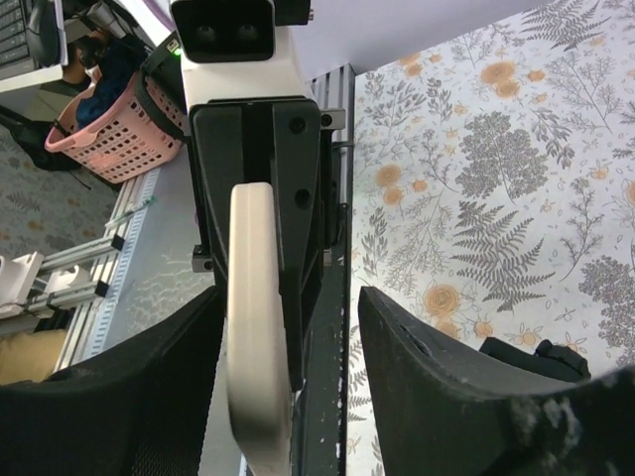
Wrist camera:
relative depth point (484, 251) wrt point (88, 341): -25.7 cm.
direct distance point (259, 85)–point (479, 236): 39.4 cm.
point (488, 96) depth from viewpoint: 62.7 cm.
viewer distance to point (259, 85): 20.4 cm.
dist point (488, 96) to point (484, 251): 25.3 cm.
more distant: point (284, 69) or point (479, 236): Point (479, 236).
